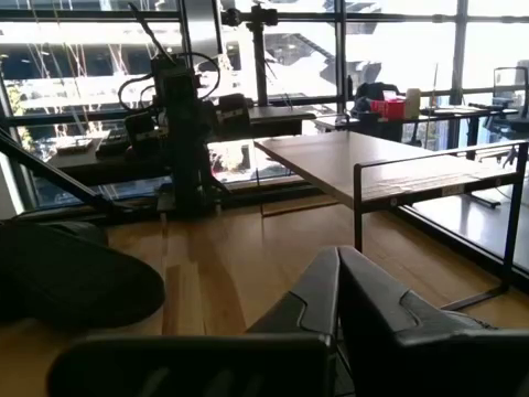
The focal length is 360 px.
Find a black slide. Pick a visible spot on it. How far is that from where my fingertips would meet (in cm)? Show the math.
Where the fingertips would meet: at (340, 259), depth ≈ 10.9 cm
Black slide: at (81, 286), depth ≈ 38.0 cm
Ahead = object depth - fingertip depth = 38.0 - 10.9 = 27.1 cm
Right of the fingertips ≈ -25.2 cm
Down from the fingertips ≈ 7.5 cm
Total distance = sqrt(ahead^2 + right^2 + down^2) = sqrt(27.1^2 + (-25.2)^2 + 7.5^2) = 37.8 cm
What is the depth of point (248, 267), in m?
0.50
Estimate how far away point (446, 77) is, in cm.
397.2
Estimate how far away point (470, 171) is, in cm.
40.4
